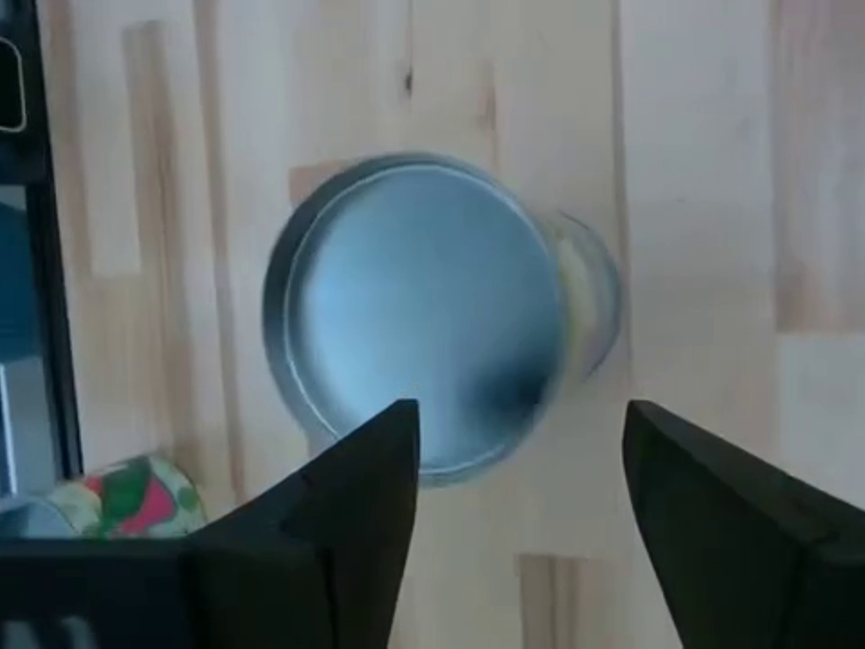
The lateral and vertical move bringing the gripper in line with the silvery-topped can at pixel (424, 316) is 2 cm left and 2 cm up.
